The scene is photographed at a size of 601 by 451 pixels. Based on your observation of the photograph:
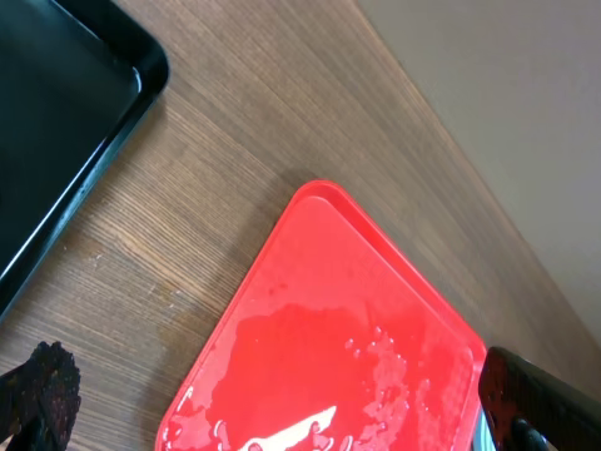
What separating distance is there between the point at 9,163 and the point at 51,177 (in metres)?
0.025

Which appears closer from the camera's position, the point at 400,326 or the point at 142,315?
the point at 142,315

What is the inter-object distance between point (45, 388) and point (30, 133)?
0.234 m

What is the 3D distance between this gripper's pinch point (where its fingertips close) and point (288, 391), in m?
0.300

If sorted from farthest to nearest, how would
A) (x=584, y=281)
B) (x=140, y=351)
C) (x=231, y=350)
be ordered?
(x=584, y=281)
(x=231, y=350)
(x=140, y=351)

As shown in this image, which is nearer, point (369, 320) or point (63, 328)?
point (63, 328)

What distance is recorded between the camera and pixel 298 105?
1.317 ft

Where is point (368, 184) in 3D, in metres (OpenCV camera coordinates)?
(0.075, -0.045, 0.458)

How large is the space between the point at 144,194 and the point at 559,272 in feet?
2.322

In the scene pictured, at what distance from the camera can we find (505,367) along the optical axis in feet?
0.283

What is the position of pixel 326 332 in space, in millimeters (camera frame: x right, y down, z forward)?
(25, 105, 402)

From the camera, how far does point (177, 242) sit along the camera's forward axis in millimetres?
317

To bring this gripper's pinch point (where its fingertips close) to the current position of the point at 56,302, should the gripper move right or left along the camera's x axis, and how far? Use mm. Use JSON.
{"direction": "left", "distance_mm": 157}

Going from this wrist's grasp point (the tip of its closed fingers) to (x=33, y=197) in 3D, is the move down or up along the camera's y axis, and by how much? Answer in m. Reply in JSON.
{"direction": "up", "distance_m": 0.052}

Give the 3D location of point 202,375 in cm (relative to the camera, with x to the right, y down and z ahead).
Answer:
(-7.9, 12.0, 32.0)

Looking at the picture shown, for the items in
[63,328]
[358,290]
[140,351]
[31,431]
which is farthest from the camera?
[358,290]

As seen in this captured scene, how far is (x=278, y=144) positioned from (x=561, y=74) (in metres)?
0.311

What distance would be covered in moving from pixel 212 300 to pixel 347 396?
0.606 feet

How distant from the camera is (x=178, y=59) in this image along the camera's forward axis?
12.85 inches

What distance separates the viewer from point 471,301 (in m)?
0.571

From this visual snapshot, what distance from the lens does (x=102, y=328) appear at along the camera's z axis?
27.8 cm

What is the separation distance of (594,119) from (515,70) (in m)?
0.105

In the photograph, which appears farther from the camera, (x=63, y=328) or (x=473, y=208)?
(x=473, y=208)

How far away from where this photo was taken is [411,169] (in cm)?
50.5

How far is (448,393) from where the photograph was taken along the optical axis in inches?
20.63

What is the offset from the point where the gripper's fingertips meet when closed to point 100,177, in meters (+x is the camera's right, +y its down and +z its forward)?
(-0.131, -0.067, 0.177)

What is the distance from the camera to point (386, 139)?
480 mm
